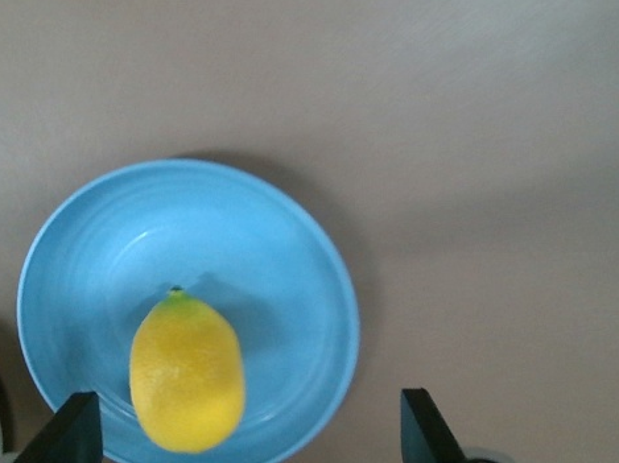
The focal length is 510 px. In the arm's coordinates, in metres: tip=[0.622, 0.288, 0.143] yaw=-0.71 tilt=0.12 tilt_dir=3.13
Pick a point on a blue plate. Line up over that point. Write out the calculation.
Blue plate: pixel (256, 236)
Where the gripper would land: (285, 271)
Error right in the image ≈ -0.016 m
Error up in the image ≈ 0.020 m
Image right, in the arm's axes = (cos(yaw), sin(yaw)) = (cos(-0.71), sin(-0.71)) = (0.758, -0.652)
Image up, in the arm's axes = (-sin(yaw), cos(yaw)) = (0.652, 0.758)
Move = error right × image right + error up × image up = -0.016 × (0.758, -0.652) + 0.020 × (0.652, 0.758) = (0.001, 0.026) m
Target = tip + move = (0.622, 0.288) + (0.001, 0.026) = (0.623, 0.314) m
Length of the move = √(0.001² + 0.026²) = 0.026 m
Already lined up (within 0.02 m)? 0.026 ≥ 0.02, so no
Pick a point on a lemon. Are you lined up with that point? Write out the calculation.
Lemon: pixel (188, 371)
Where the gripper would land: (285, 271)
Error right in the image ≈ -0.045 m
Error up in the image ≈ -0.038 m
Image right, in the arm's axes = (cos(yaw), sin(yaw)) = (cos(-0.71), sin(-0.71)) = (0.758, -0.652)
Image up, in the arm's axes = (-sin(yaw), cos(yaw)) = (0.652, 0.758)
Move = error right × image right + error up × image up = -0.045 × (0.758, -0.652) + (-0.038) × (0.652, 0.758) = (-0.059, 0.001) m
Target = tip + move = (0.622, 0.288) + (-0.059, 0.001) = (0.563, 0.289) m
Length of the move = √((-0.059)² + 0.001²) = 0.059 m
Lined up (within 0.02 m)? 0.059 ≥ 0.02, so no
